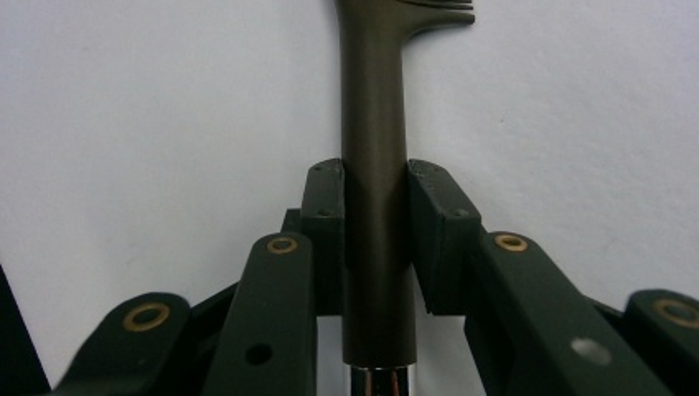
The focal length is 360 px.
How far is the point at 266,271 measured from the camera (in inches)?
2.55

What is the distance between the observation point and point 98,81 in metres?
0.130

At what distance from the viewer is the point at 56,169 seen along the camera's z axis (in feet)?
0.405

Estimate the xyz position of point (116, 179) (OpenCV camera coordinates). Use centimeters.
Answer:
(-7.9, -0.6, 12.0)

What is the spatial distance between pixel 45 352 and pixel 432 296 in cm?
12.0

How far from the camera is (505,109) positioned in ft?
0.370

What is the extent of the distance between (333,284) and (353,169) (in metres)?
0.031

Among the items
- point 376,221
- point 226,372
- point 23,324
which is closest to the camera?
point 226,372

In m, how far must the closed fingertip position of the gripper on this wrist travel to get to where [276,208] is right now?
0.032

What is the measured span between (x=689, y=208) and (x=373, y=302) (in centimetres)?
9.4

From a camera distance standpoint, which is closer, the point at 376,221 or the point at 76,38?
the point at 376,221

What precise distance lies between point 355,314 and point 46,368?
0.100 metres

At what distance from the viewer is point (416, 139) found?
11.4 centimetres

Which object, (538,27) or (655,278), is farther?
(538,27)

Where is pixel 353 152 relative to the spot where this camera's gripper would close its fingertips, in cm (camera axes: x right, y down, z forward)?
(-0.8, -1.8, -1.8)

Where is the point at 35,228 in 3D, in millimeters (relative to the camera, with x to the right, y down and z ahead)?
(-105, 10, 119)

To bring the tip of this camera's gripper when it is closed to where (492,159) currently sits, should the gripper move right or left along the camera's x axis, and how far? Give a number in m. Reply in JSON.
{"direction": "right", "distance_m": 0.035}

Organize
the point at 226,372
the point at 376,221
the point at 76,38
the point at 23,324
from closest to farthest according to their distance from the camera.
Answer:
the point at 226,372, the point at 376,221, the point at 23,324, the point at 76,38

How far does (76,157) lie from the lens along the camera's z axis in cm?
12.4

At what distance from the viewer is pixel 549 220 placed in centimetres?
10.4

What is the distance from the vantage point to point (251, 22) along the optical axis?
0.129m

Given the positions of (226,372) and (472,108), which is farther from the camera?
(472,108)

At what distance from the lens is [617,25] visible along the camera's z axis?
0.378 feet

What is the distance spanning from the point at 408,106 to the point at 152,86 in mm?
90

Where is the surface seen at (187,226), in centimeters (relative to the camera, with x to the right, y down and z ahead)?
(-5.2, 0.9, 11.4)

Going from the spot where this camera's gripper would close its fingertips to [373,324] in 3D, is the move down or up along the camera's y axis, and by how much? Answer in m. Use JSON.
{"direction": "down", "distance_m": 0.023}
